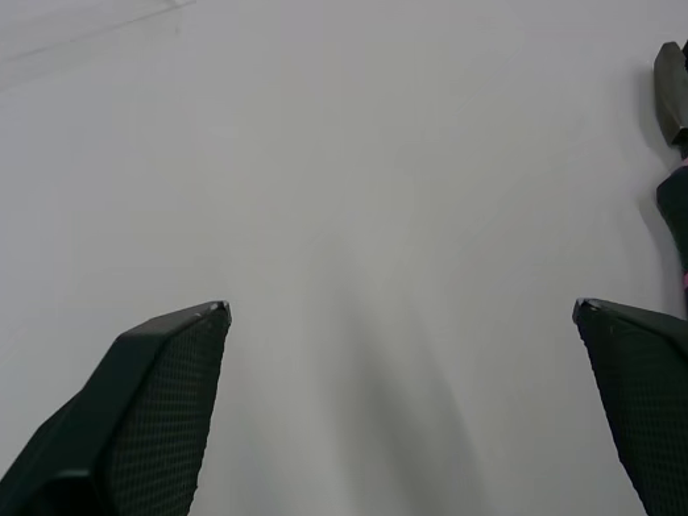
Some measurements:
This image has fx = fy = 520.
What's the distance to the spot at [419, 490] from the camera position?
Its depth is about 15.1 centimetres.

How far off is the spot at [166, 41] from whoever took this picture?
I'd estimate 28.1 centimetres.

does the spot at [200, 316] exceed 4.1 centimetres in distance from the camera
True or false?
true

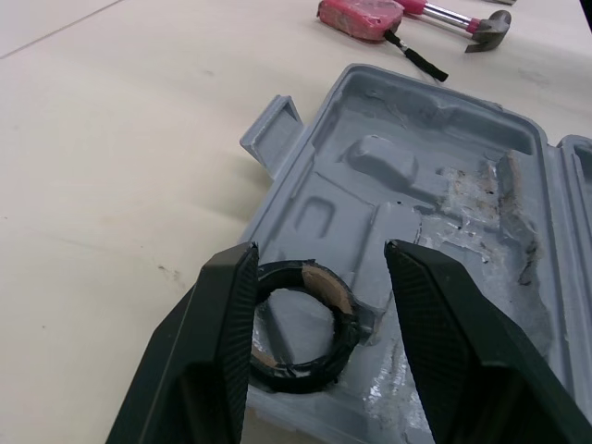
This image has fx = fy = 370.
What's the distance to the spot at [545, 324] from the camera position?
Its depth is about 13.8 centimetres.

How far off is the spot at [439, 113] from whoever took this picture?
I'd estimate 21.7 centimetres.

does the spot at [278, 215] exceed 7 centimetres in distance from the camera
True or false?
true

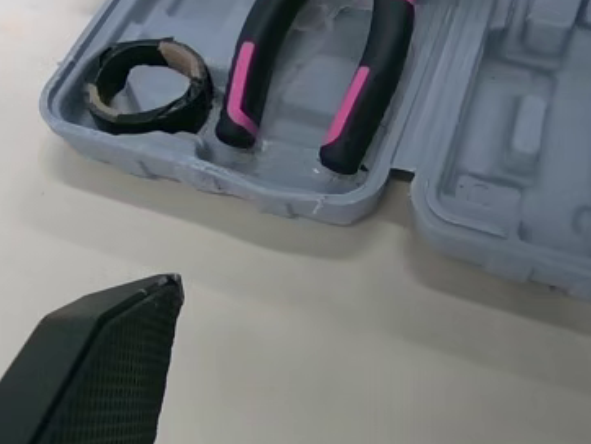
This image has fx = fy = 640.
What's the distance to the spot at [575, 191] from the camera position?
Its depth is about 20.6 centimetres.

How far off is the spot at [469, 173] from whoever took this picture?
I'd estimate 20.8 centimetres.

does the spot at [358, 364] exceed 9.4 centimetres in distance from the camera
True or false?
true

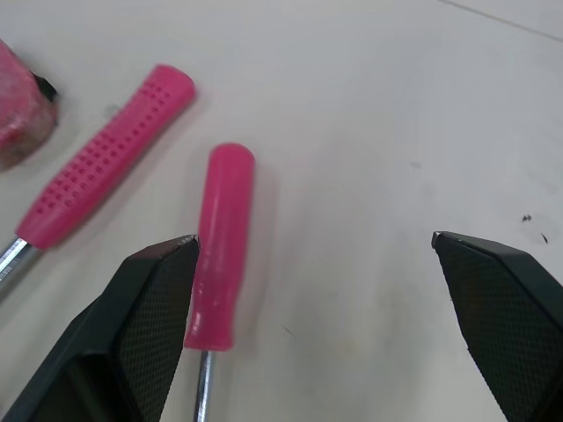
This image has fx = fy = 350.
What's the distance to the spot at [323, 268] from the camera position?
Its depth is about 15.2 centimetres.

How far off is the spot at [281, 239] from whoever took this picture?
I'd estimate 15.7 centimetres.

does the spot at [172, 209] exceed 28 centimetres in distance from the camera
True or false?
false

